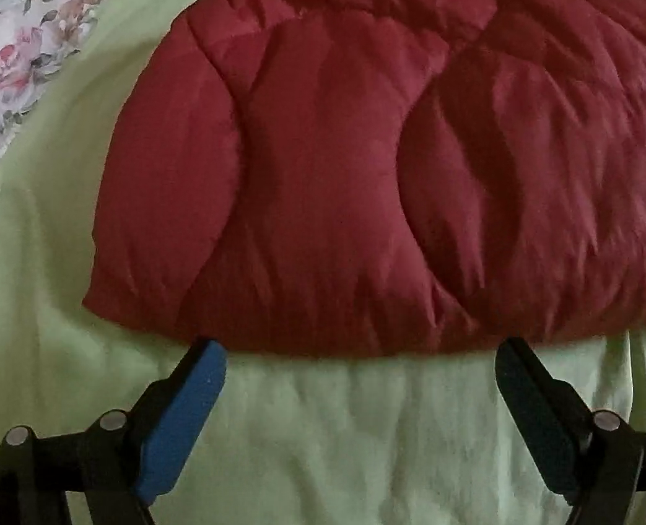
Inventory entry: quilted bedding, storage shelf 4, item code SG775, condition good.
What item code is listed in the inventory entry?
SG775
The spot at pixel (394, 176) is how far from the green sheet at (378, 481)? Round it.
15 centimeters.
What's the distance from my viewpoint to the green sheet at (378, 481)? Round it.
17 centimeters.
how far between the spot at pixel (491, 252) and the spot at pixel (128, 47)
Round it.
43 centimeters.
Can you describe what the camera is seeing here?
A dark red quilted item, puffy and stitched with wavy lines, lies on a wrinkled light green sheet. Two black gripper fingers reach in from the bottom corners, and the left one shows a blue pad. A bit of floral fabric is visible in the top left corner.
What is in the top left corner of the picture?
It is a piece of white fabric with a pink floral print.
